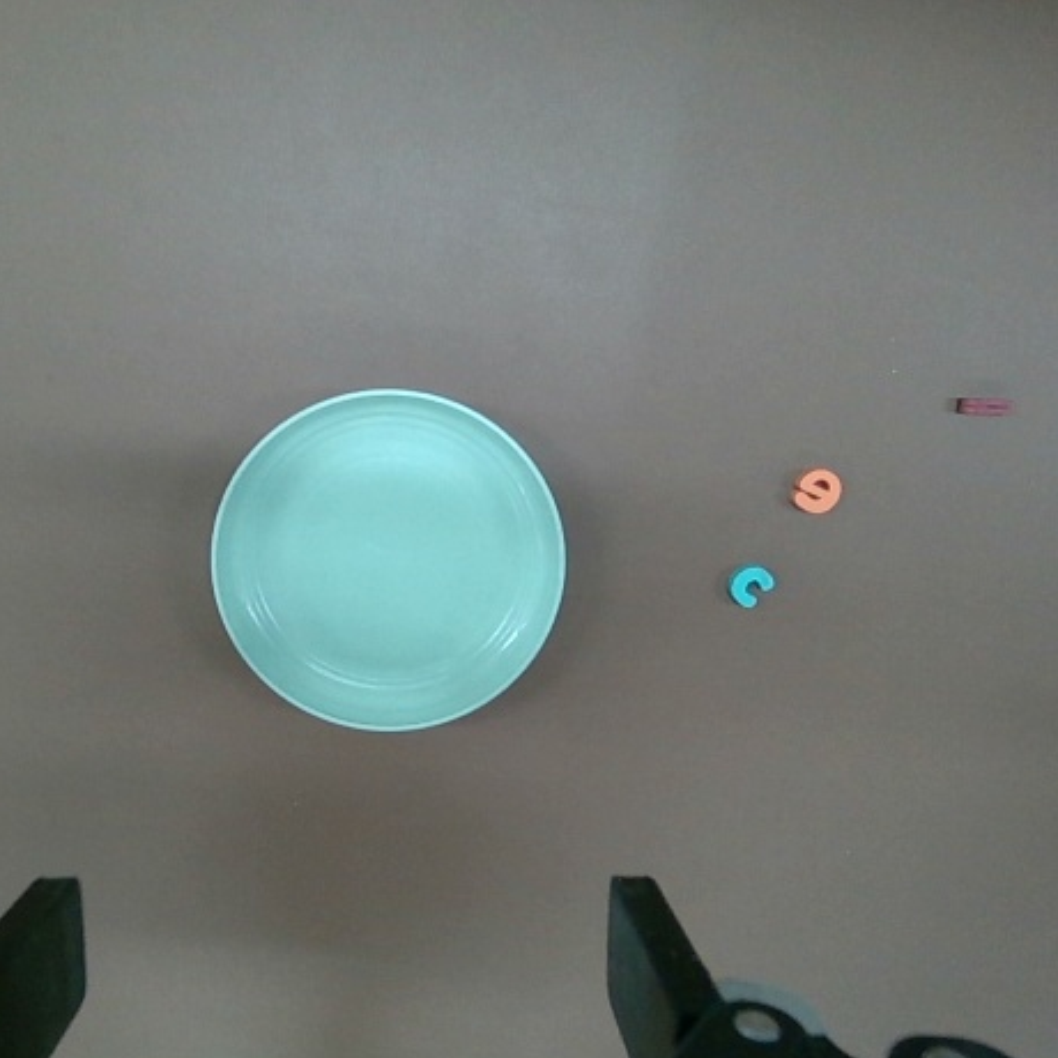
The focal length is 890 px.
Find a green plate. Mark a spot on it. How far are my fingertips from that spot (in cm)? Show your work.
Where the fingertips would meet: at (349, 896), depth ≈ 16.4 cm
Green plate: at (389, 555), depth ≈ 51.7 cm
Forward = object depth − fingertip depth = 51.7 − 16.4 = 35.3 cm
Right of the fingertips ≈ 0.2 cm
Down from the fingertips ≈ -6.5 cm
Total distance = √(forward² + right² + down²) = √(35.3² + 0.2² + (-6.5)²) = 35.9 cm
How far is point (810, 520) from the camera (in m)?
0.519
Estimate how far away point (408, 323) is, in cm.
49.0
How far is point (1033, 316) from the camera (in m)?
0.490
